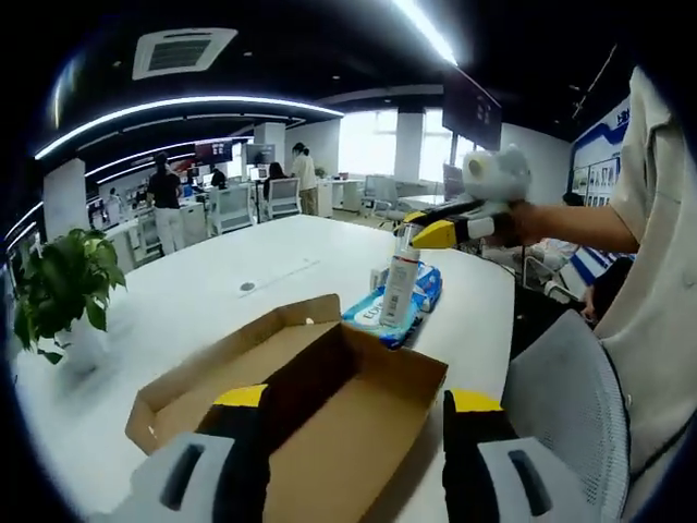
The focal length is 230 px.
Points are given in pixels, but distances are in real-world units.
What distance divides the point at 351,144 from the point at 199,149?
3529 millimetres

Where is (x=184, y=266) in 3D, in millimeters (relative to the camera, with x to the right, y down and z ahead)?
(-622, -61, 643)

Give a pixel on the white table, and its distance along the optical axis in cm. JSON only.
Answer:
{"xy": [218, 294], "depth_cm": 50.4}

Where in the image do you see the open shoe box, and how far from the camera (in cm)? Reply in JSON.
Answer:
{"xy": [294, 403], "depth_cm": 25.0}

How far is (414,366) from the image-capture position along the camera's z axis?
26.3 centimetres

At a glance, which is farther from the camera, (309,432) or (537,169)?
(537,169)

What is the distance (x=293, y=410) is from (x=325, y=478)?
0.322 ft

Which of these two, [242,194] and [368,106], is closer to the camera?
[242,194]

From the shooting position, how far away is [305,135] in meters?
5.073

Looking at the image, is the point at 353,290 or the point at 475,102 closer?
the point at 353,290

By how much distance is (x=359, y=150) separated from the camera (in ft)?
15.139

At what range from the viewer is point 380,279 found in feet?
1.694

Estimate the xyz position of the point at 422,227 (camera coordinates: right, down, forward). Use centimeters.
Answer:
(7.0, -6.3, 24.4)

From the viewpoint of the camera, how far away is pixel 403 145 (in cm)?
414.9

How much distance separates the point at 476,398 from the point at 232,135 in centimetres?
731.6

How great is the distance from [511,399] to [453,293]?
1.065ft

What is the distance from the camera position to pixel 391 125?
13.380ft

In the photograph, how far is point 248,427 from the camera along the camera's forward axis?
0.065 meters

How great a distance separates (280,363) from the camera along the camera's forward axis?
9.33 inches
